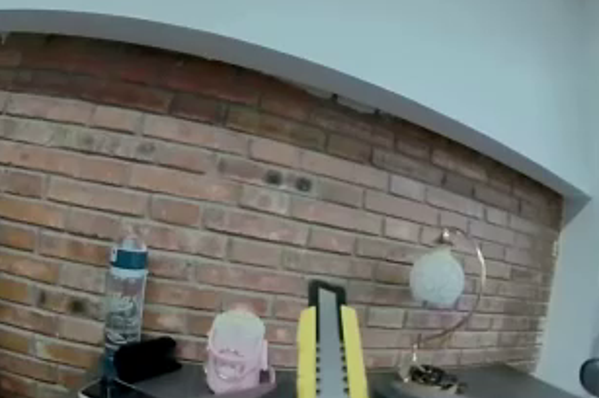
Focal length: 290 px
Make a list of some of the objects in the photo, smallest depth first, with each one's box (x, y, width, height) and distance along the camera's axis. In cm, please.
- pink plush toy: [205, 306, 70, 88], 47.1 cm
- clear water bottle: [103, 234, 45, 143], 47.4 cm
- white globe lamp: [402, 228, 84, 160], 64.1 cm

